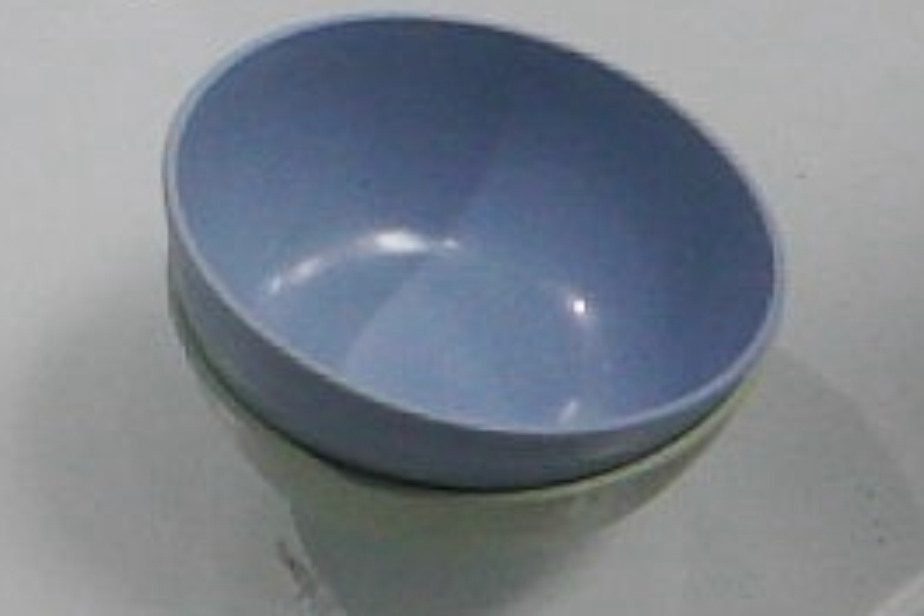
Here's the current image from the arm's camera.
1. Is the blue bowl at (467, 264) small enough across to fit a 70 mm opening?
no
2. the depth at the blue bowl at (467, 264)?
429 mm
